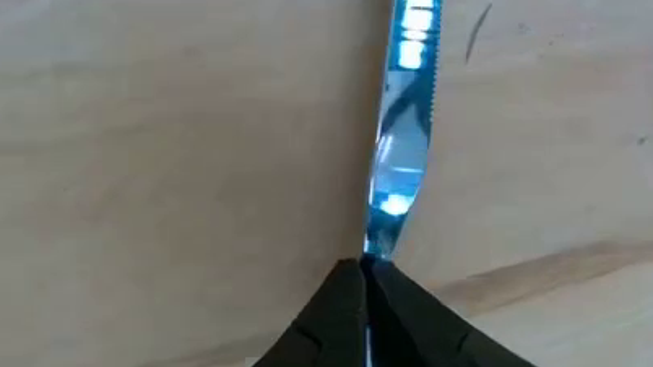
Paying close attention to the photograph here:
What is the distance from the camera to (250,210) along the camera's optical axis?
4.30 inches

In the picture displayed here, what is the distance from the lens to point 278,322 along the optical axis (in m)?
0.12

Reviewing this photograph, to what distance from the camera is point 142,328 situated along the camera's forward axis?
0.11m

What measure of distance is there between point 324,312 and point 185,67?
54 mm

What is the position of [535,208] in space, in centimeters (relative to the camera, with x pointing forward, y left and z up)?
(12.9, -5.1, -0.6)

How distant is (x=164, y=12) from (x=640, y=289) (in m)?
0.14

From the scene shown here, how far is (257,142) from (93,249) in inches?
1.52

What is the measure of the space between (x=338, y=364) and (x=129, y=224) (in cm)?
5.8

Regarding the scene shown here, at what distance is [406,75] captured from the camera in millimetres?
110

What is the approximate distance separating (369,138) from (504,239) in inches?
1.70

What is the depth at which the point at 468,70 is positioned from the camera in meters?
0.12

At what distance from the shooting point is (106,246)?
0.10m

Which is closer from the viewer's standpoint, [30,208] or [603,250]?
[30,208]

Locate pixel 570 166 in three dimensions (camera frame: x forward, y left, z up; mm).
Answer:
(129, -60, 4)

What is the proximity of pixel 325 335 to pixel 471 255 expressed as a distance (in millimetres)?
64

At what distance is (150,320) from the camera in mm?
107

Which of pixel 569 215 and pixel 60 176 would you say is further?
pixel 569 215

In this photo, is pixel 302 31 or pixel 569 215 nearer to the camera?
pixel 302 31

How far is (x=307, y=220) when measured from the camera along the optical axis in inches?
4.45

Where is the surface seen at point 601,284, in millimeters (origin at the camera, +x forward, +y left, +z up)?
(139, -72, -27)

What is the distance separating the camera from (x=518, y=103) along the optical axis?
0.12 m
